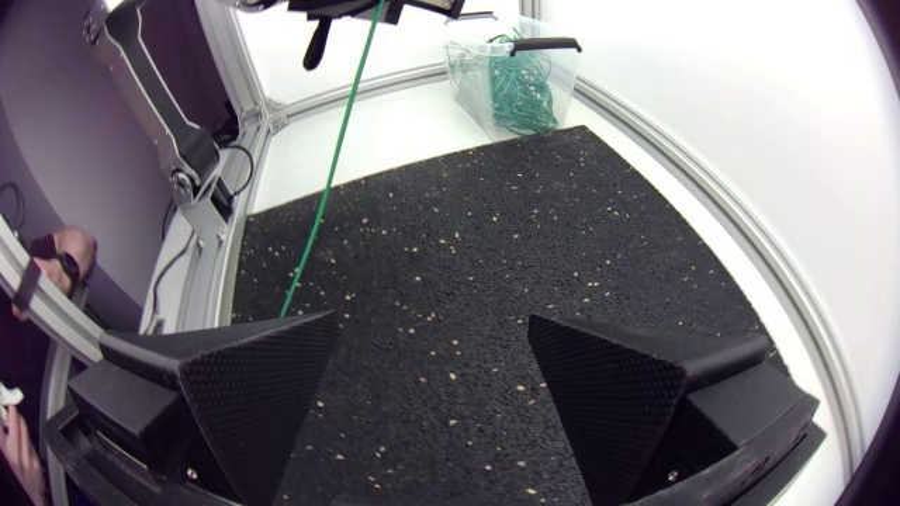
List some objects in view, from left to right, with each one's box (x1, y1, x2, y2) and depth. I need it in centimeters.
- black speckled rubber mat: [233, 128, 765, 506], 24.9 cm
- clear plastic bin: [446, 17, 581, 141], 41.7 cm

